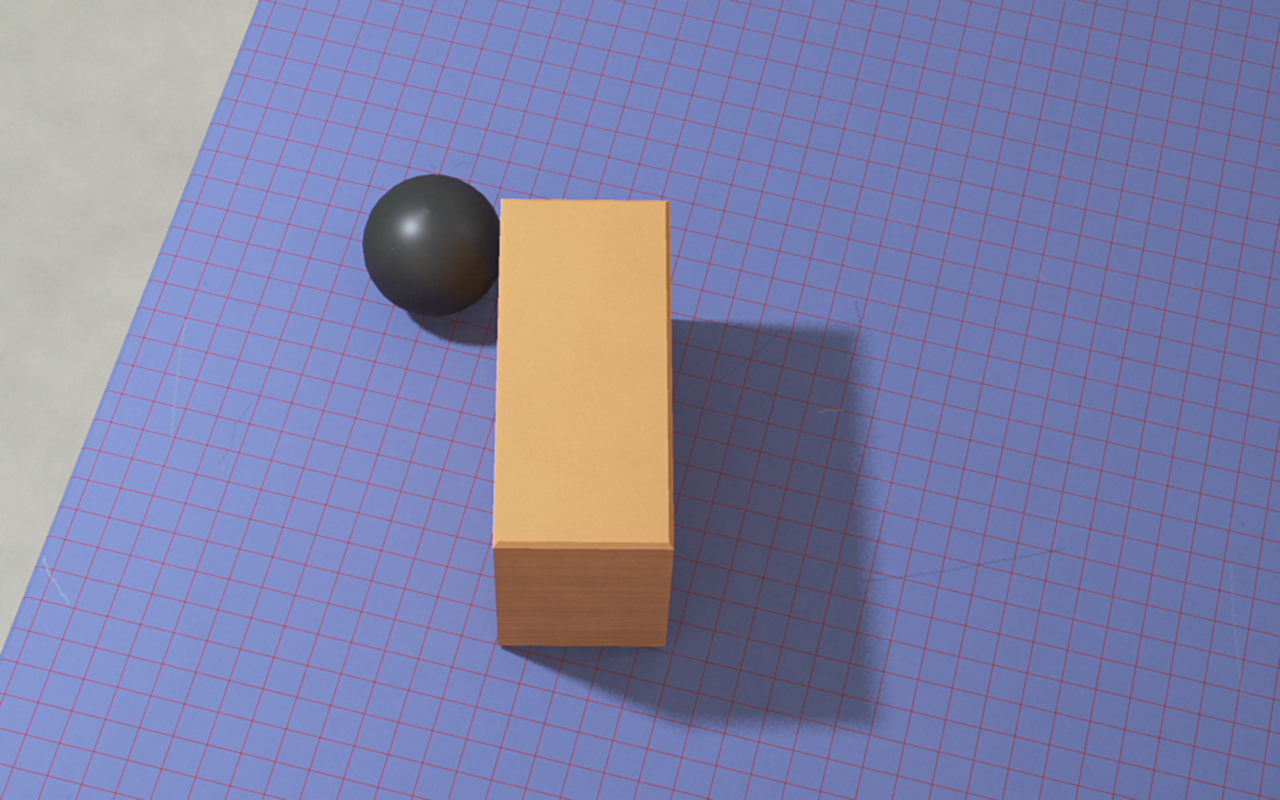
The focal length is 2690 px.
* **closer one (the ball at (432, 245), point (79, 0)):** The ball at (432, 245).
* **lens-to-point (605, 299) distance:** 77cm.
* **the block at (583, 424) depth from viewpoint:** 75cm.
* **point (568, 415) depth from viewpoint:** 75cm.
